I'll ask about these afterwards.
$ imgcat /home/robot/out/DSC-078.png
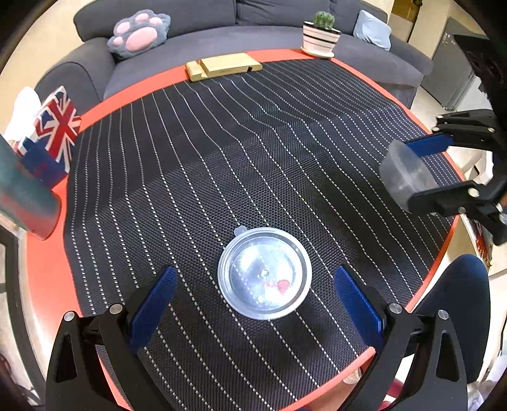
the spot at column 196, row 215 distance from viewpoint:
15.8 cm
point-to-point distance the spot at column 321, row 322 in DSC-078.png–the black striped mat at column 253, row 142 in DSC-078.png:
17.6 cm
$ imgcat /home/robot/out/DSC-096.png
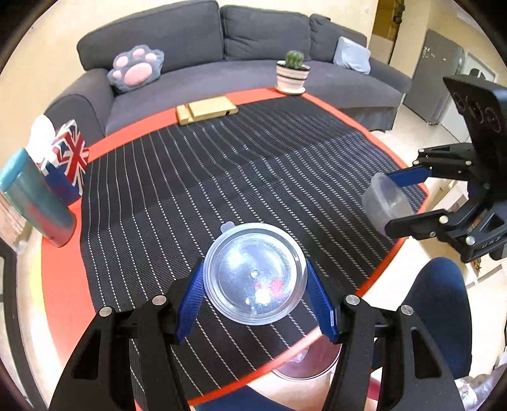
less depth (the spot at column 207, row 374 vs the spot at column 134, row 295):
The spot at column 207, row 374
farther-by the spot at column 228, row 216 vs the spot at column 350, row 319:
17.3 cm
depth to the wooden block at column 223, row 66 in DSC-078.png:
26.3 cm
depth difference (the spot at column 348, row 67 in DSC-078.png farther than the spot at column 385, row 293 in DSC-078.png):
21.1 cm
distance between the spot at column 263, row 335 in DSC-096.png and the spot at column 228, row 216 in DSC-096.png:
14.4 cm
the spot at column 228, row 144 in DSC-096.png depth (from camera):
31.9 cm
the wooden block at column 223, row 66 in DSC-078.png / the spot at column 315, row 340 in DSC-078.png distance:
39.3 cm
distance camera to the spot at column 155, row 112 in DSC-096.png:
47.5 cm
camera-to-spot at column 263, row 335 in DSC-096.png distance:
16.3 cm
